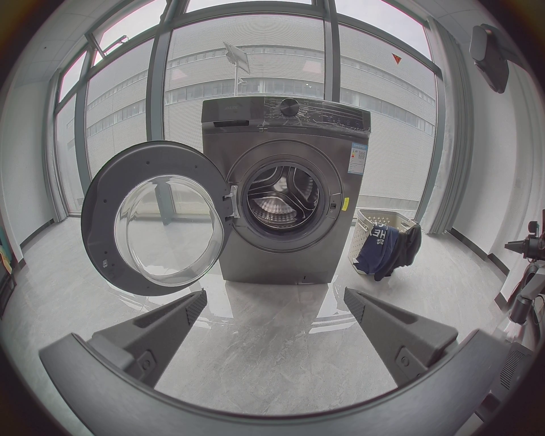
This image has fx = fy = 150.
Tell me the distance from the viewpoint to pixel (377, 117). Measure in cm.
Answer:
103.5 cm
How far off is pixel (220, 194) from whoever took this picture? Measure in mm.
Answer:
465 mm
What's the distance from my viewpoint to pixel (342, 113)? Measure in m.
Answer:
0.399 m
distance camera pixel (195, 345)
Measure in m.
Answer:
0.436 m
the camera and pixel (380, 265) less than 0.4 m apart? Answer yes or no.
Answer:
No
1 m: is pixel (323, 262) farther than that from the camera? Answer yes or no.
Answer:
No
